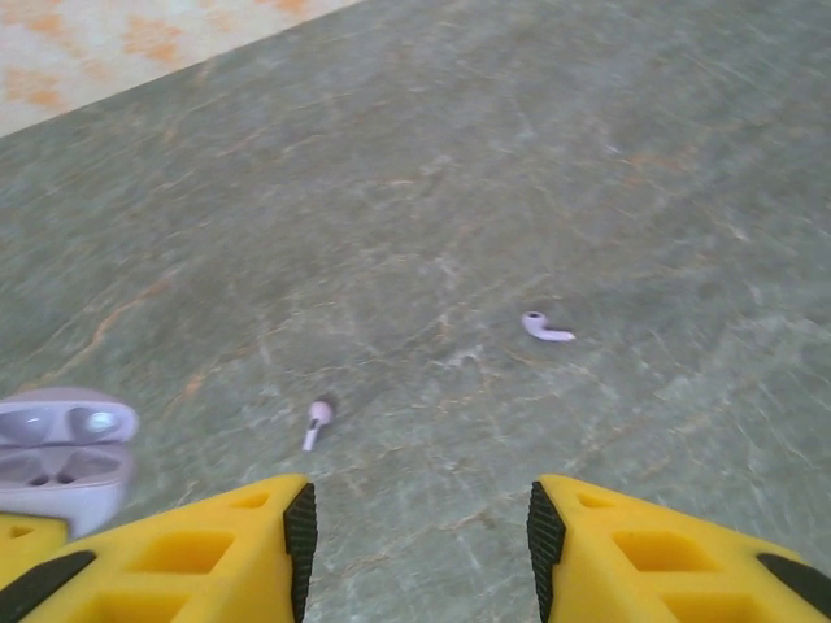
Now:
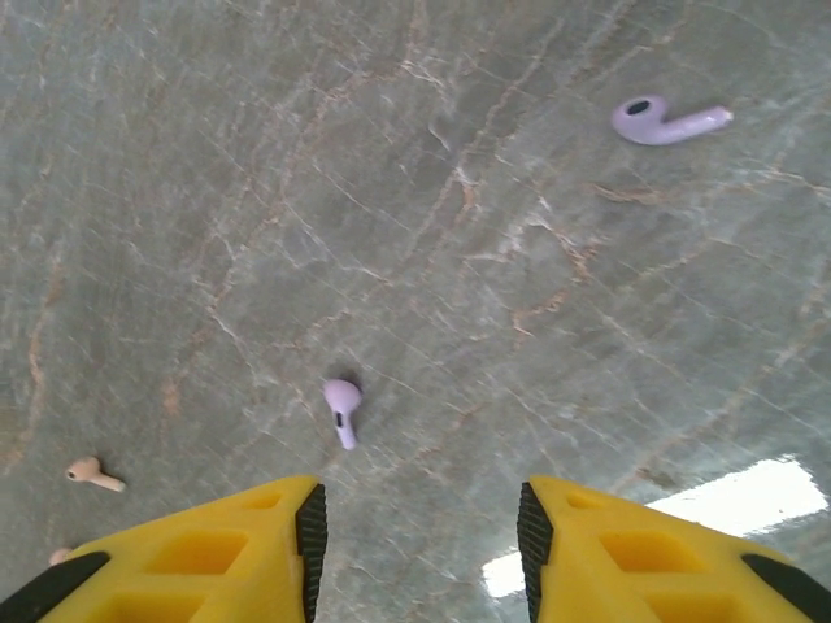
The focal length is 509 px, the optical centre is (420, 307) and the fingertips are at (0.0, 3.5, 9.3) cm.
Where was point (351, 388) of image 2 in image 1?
[329, 410]
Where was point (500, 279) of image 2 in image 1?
[442, 378]
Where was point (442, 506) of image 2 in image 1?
[347, 510]
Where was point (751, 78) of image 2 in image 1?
[585, 326]
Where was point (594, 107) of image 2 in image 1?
[517, 312]
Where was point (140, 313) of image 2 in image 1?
[210, 323]
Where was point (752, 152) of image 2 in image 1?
[578, 358]
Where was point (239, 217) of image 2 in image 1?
[310, 294]
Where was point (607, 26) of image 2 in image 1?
[534, 281]
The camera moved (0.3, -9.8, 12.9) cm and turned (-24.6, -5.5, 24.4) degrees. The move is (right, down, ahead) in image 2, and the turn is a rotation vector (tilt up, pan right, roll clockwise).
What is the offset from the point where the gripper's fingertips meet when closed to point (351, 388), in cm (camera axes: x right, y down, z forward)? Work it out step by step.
Match in image 1: (329, 410)
Lens distortion: small
Without the rotation = (329, 410) rotated by (24.6, 5.5, -24.4) degrees = (382, 213)
Parallax in y = 213 - 388 = -175 px
Pixels from centre = 213 - 307 = -94 px
Depth = (focal length * move down - pixels from centre * move ahead) / parallax = (509 * (-9.8) - (-94) * 12.9) / (-175) = (-4988.2 - (-1212.6)) / (-175) = -3775.6 / (-175) = 21.6 cm
Right of the camera = (x - centre x) * depth / focal length = (351 - 420) * 21.6 / 509 = -2.9 cm
Down from the camera = (y - centre y) * depth / focal length = (388 - 307) * 21.6 / 509 = 3.4 cm
Offset = (right, down, depth) - fingertips = (-2.9, 3.4, 21.6) - (0.0, 3.5, 9.3) = (-2.9, -0.1, 12.3) cm
Would the fingertips close on that exact spot? no
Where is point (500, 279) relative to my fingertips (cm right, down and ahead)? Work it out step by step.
Match in image 1: (442, 378)
Lens distortion: small
Without the rotation = (442, 378) rotated by (24.6, 5.5, -24.4) degrees = (473, 134)
Parallax in y = 134 - 279 = -145 px
Pixels from centre = 134 - 307 = -173 px
Depth = (focal length * move down - pixels from centre * move ahead) / parallax = (509 * (-9.8) - (-173) * 12.9) / (-145) = (-4988.2 - (-2231.7)) / (-145) = -2756.5 / (-145) = 19.0 cm
Right of the camera = (x - centre x) * depth / focal length = (500 - 420) * 19.0 / 509 = 3.0 cm
Down from the camera = (y - centre y) * depth / focal length = (279 - 307) * 19.0 / 509 = -1.0 cm
Offset = (right, down, depth) - fingertips = (3.0, -1.0, 19.0) - (0.0, 3.5, 9.3) = (3.0, -4.5, 9.7) cm
Would the fingertips close on that exact spot? no
